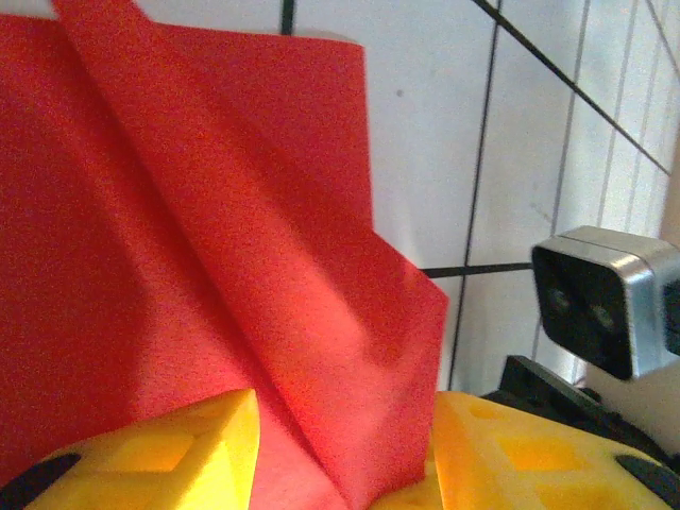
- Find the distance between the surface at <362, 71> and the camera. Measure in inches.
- 4.5 inches
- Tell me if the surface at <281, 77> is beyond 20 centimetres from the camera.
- no
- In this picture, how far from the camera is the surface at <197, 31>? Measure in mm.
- 81 millimetres
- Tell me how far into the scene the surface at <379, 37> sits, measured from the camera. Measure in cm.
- 11.8 centimetres
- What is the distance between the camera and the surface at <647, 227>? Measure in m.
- 0.460 metres
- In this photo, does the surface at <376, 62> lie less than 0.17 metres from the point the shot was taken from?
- yes
